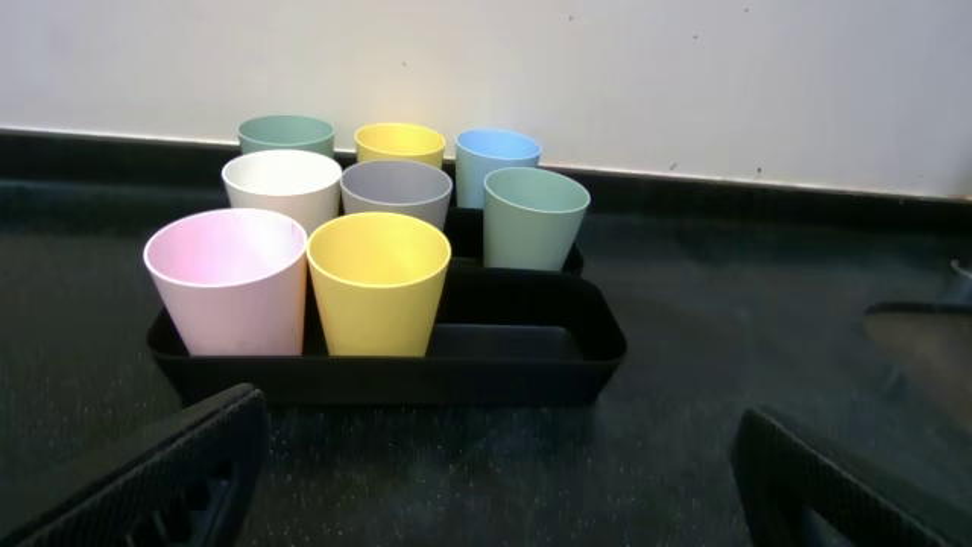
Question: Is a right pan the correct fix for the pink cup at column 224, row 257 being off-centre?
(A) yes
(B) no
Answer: B

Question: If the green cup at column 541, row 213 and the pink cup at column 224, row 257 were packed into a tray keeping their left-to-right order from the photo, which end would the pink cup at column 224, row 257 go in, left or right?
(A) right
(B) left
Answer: B

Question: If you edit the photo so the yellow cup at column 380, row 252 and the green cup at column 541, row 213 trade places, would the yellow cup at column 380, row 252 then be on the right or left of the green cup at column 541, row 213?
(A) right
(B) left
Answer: A

